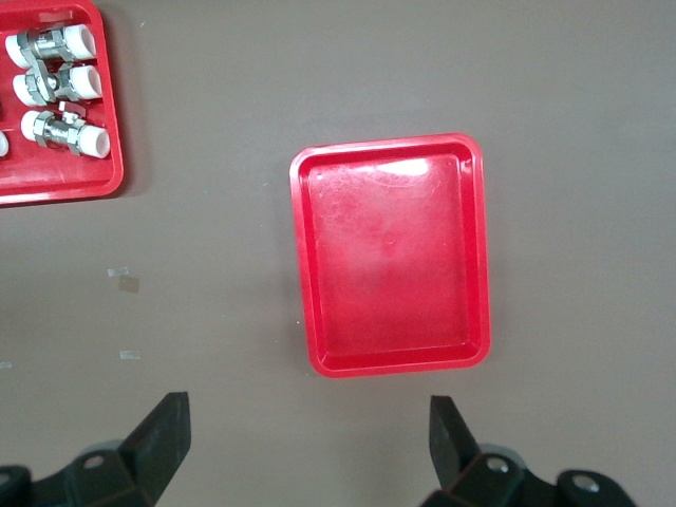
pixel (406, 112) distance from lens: 57 centimeters
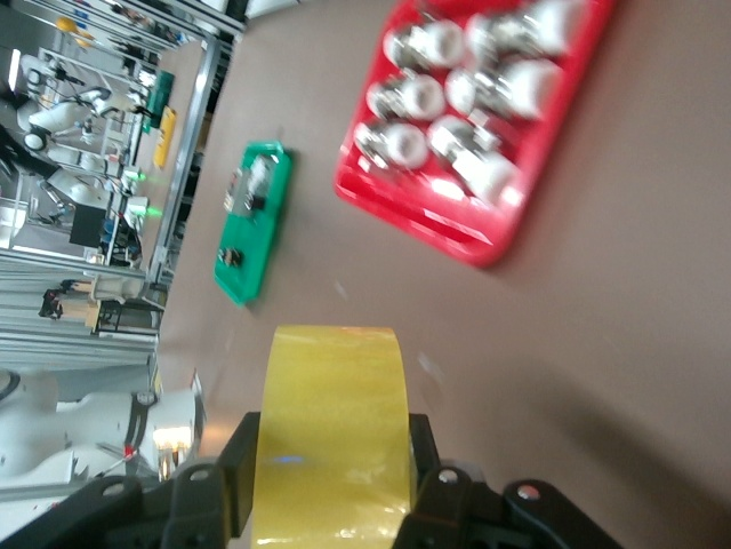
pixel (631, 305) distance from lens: 29 centimeters
